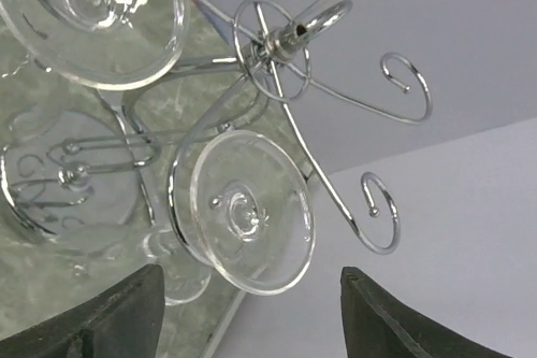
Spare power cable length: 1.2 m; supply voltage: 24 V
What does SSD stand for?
Solid-state drive
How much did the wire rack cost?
Can't tell, a photo doesn't show what it cost.
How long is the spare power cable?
1.2 m
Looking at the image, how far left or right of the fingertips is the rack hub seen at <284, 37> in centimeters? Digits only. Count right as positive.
1.3
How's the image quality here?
Soft and a bit grainy
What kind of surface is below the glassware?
It's a mottled greenish-grey surface, a bit like stone.
